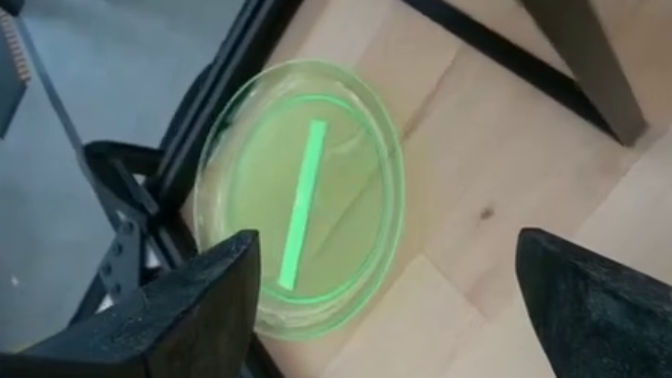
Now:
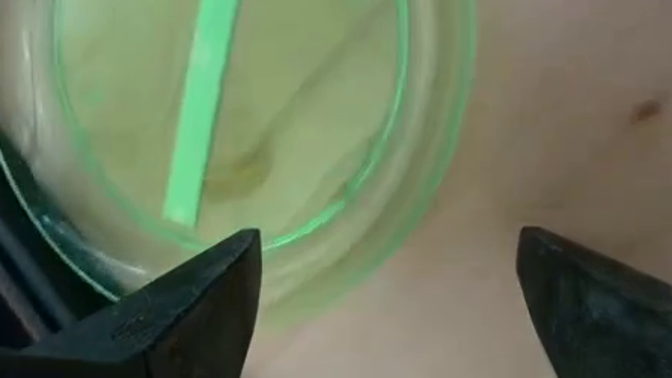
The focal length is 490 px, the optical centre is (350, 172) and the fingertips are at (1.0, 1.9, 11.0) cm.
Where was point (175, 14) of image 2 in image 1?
[289, 181]
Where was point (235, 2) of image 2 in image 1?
[315, 175]
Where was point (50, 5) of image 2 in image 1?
[232, 179]
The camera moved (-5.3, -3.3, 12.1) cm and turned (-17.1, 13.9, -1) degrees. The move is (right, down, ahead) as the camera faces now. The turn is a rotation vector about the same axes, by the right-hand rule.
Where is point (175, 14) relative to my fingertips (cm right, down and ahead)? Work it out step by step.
Match in image 1: (289, 181)
Lens distortion: small
Without the rotation = (289, 181) rotated by (17.1, -13.9, 1) degrees = (157, 24)
Shift in x = 157 - 175 = -18 px
Pixels from centre = 157 - 350 = -193 px
Depth = (focal length * move right - pixels from centre * move ahead) / shift = (490 * (-5.3) - (-193) * 12.1) / (-18) = (-2597 - (-2335.3)) / (-18) = -261.7 / (-18) = 14.5 cm
Right of the camera = (x - centre x) * depth / focal length = (175 - 350) * 14.5 / 490 = -5.2 cm
Down from the camera = (y - centre y) * depth / focal length = (14 - 172) * 14.5 / 490 = -4.7 cm
Offset = (right, down, depth) - fingertips = (-5.2, -4.7, 14.5) - (1.0, 1.9, 11.0) = (-6.2, -6.6, 3.5) cm
Would closing now pinch that exact spot? no
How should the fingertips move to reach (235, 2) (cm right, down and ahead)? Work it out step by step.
Match in image 1: (315, 175)
Lens distortion: small
Without the rotation = (315, 175) rotated by (17.1, -13.9, 1) degrees = (187, 18)
Shift in x = 187 - 235 = -48 px
Pixels from centre = 187 - 350 = -163 px
Depth = (focal length * move right - pixels from centre * move ahead) / shift = (490 * (-5.3) - (-163) * 12.1) / (-48) = (-2597 - (-1972.3)) / (-48) = -624.7 / (-48) = 13.0 cm
Right of the camera = (x - centre x) * depth / focal length = (235 - 350) * 13.0 / 490 = -3.1 cm
Down from the camera = (y - centre y) * depth / focal length = (2 - 172) * 13.0 / 490 = -4.5 cm
Offset = (right, down, depth) - fingertips = (-3.1, -4.5, 13.0) - (1.0, 1.9, 11.0) = (-4.1, -6.4, 2.0) cm
Would closing now pinch that exact spot? no
